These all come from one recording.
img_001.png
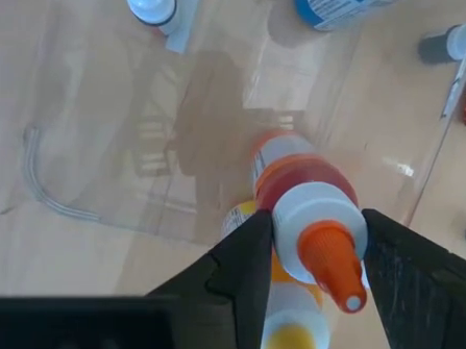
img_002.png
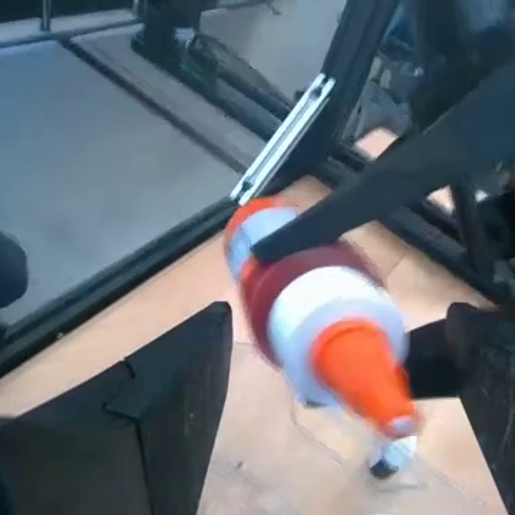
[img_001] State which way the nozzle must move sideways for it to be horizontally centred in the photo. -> Left
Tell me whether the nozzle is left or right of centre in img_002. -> Right
